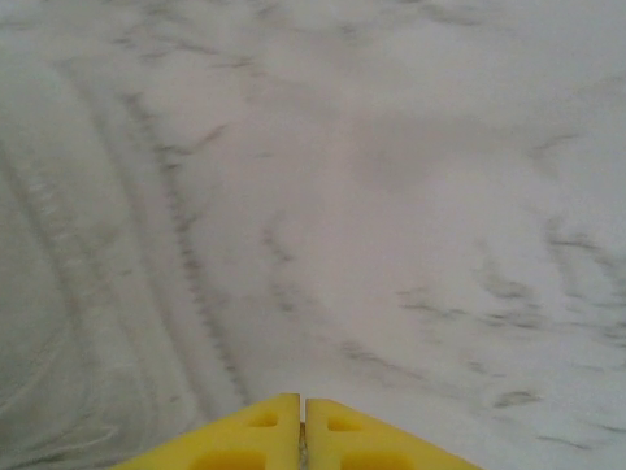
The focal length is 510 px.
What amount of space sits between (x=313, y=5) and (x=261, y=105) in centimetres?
4.3

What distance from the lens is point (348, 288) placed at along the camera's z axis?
0.630ft

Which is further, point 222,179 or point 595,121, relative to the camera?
point 222,179

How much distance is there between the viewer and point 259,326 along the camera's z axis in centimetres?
19.9

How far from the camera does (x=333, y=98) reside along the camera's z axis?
19.3cm

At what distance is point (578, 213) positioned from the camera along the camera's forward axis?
0.580 feet

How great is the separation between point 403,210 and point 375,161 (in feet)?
0.068

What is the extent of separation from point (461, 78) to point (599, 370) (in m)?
0.112

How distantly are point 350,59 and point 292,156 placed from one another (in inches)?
1.66

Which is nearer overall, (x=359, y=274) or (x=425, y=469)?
(x=425, y=469)

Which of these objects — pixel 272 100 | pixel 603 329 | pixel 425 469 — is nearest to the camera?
pixel 425 469

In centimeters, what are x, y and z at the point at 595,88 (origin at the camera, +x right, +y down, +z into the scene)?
(9.7, -5.0, 17.5)

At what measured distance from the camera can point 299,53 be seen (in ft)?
0.641

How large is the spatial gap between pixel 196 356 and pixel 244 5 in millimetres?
140

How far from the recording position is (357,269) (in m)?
0.191

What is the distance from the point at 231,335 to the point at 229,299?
14 millimetres

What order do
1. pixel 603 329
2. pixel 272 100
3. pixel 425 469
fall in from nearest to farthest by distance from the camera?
1. pixel 425 469
2. pixel 603 329
3. pixel 272 100

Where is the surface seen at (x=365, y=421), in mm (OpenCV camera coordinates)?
(8, 30, 82)

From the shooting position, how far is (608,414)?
17.5 centimetres

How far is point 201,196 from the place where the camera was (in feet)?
0.666

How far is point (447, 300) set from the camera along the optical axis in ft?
0.607

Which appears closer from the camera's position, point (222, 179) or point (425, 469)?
point (425, 469)

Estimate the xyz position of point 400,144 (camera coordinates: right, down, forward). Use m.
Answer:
(0.032, -0.033, 0.188)
